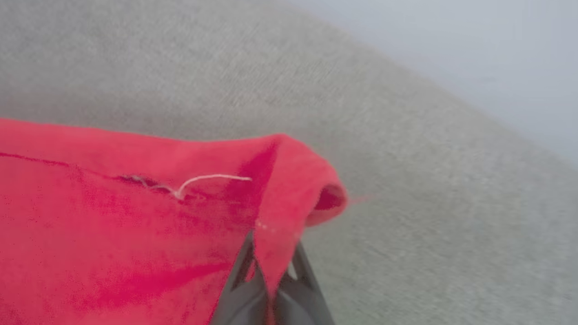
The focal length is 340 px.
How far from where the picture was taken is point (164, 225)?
192 millimetres

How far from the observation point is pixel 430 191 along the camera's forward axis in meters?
0.232

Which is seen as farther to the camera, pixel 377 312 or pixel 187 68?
pixel 187 68

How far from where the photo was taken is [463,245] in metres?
0.222

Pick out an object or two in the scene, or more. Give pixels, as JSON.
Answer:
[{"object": "loose white thread", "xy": [212, 175]}]

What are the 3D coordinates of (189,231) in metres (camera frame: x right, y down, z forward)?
(-0.058, 0.040, 0.192)

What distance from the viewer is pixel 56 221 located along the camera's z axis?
0.184 metres

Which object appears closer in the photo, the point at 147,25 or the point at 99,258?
the point at 99,258

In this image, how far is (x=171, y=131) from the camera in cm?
22.0

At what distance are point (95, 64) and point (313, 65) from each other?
0.155 meters

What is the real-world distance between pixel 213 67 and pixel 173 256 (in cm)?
13.4

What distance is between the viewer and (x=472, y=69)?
0.359m

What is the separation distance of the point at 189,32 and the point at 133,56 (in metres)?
0.044

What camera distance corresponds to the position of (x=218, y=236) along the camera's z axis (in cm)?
19.2

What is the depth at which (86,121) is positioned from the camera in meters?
0.215

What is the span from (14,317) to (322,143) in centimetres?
20.1

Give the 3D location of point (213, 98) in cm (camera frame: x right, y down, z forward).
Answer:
(-5.2, -4.4, 23.4)
